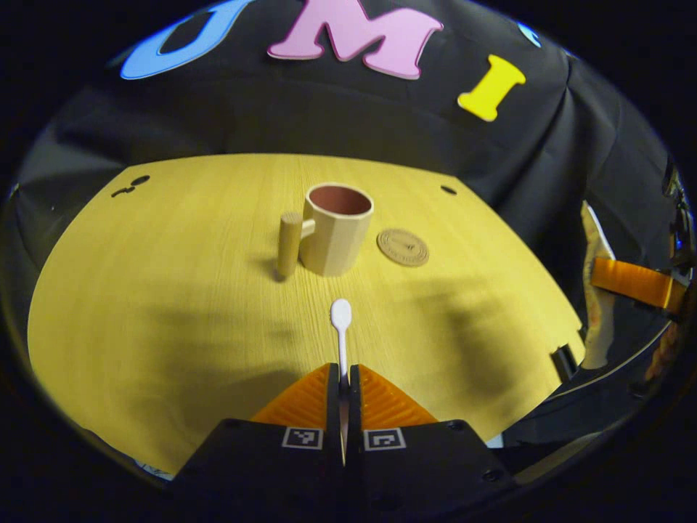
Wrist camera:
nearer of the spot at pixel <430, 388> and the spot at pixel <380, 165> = the spot at pixel <430, 388>
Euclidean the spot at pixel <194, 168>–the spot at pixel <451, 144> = 28 in
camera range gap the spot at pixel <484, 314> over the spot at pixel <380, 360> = 3 in
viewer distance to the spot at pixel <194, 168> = 17 in
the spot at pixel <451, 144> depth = 23 in
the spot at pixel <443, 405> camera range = 7 in
